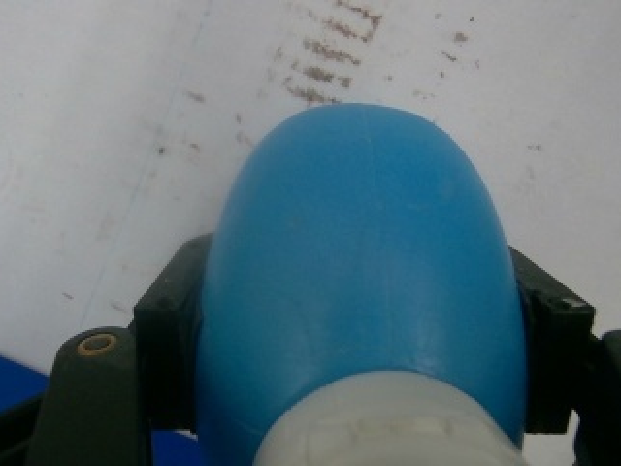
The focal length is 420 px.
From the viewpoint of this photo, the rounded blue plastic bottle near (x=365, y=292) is 7.0 centimeters away.
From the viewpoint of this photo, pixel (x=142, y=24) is 19.9 centimeters away.
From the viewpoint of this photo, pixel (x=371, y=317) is 6.8 centimeters away.
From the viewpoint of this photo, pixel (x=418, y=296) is 7.0 centimeters away.
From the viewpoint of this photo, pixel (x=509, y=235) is 22.8 centimeters away.
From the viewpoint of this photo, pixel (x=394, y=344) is 6.6 centimeters away.
